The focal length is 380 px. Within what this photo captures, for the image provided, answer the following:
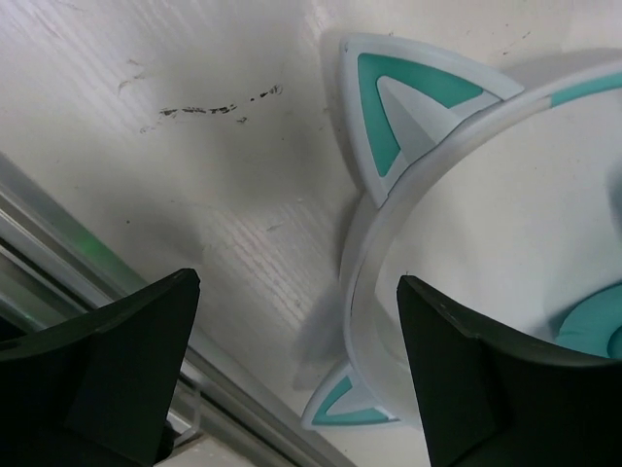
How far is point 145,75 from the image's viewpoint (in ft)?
0.388

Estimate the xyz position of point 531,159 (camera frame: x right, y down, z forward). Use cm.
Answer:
(8.7, -3.1, 14.9)

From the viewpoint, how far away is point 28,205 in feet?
0.449

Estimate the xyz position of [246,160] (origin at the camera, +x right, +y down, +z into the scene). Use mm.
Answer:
(-23, -27, 136)

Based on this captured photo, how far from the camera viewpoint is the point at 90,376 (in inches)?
3.15

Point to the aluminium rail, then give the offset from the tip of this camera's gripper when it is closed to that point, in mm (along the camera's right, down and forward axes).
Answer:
(58, 234), offset (-90, -17, -5)

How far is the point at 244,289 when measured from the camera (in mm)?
166

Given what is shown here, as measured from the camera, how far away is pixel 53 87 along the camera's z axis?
0.117 m

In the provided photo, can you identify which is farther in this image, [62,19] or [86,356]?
[62,19]

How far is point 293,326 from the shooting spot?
7.10 inches

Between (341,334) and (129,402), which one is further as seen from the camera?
(341,334)

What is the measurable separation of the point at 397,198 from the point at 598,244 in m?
0.120

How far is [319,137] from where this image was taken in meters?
0.135

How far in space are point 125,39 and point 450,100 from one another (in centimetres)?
9.8

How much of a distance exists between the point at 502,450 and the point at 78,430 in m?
0.085

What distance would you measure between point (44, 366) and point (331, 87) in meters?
0.109

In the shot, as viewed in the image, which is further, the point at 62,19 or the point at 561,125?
the point at 561,125

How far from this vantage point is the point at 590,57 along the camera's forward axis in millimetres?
129
